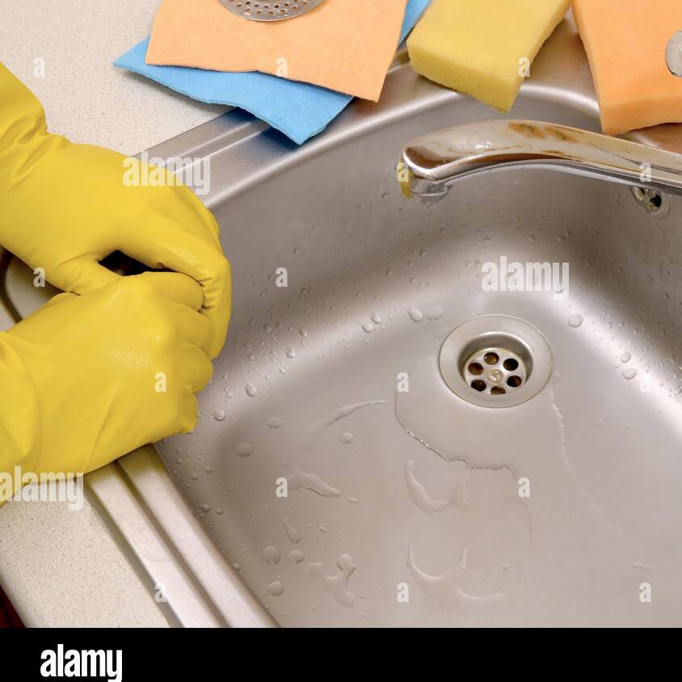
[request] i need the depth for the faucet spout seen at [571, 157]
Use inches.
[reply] 32.7in
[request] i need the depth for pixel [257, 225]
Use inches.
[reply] 38.0in
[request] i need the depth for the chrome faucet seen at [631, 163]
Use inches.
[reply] 33.3in
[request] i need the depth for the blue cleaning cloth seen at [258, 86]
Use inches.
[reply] 37.5in
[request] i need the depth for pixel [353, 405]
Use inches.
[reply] 39.5in
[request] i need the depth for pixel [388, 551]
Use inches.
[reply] 36.9in
